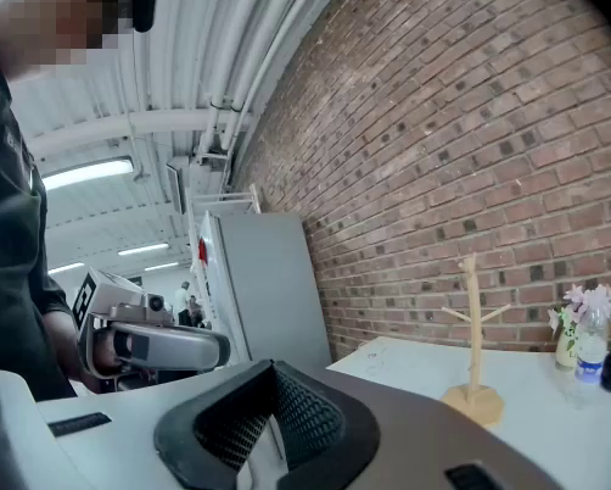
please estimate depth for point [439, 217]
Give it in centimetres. 59.4
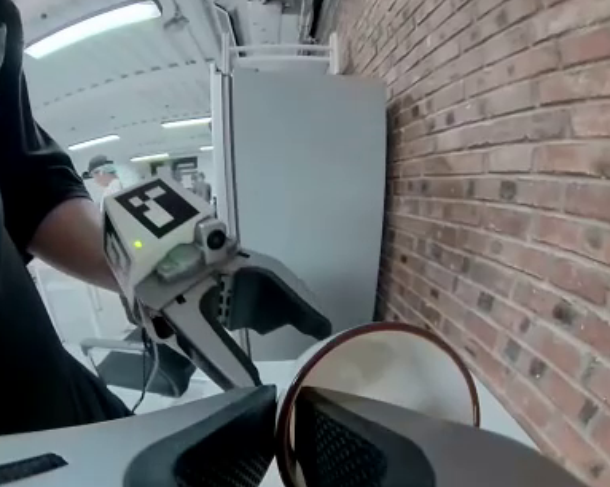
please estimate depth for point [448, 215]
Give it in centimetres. 58.8
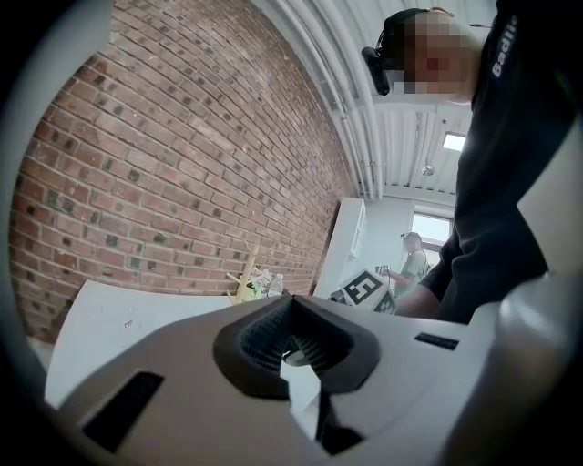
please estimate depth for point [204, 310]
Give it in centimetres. 46.4
